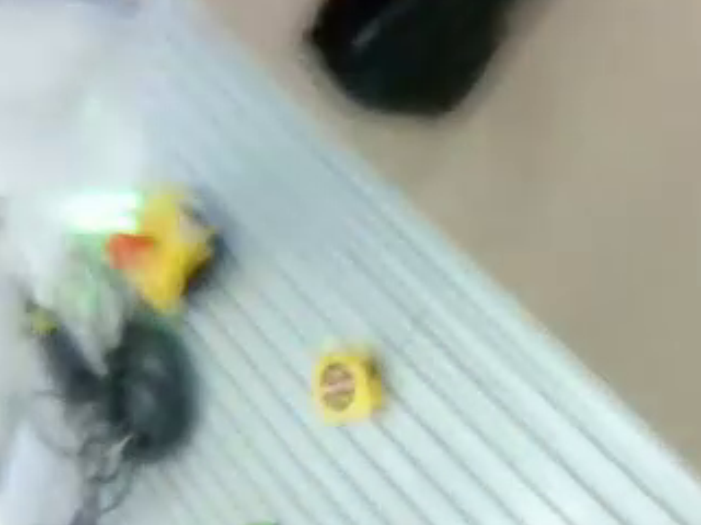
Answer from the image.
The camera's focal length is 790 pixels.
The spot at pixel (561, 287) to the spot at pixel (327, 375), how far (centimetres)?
30.1 cm.

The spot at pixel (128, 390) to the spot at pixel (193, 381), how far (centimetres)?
8.4 cm.

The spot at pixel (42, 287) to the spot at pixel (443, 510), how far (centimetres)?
51.3 cm.

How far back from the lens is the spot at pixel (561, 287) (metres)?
0.411 m.

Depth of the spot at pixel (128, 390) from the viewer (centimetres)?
83.2 cm.

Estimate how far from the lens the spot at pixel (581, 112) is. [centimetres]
40.8 cm.

